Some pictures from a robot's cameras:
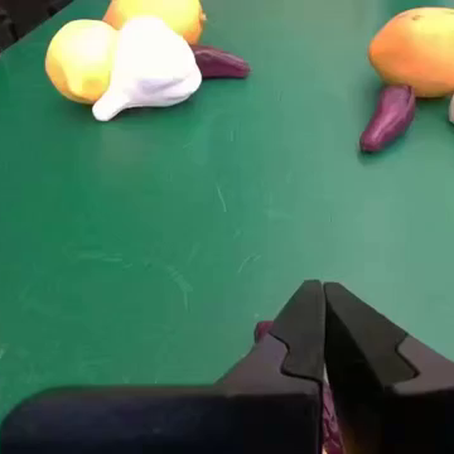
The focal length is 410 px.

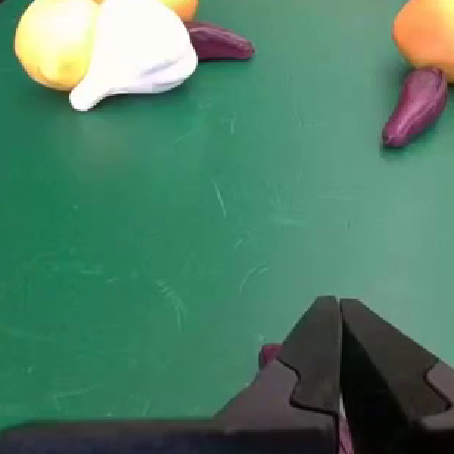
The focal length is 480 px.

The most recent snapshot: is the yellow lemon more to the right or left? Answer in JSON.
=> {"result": "left"}
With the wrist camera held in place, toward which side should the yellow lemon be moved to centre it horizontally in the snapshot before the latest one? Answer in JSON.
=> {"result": "right"}
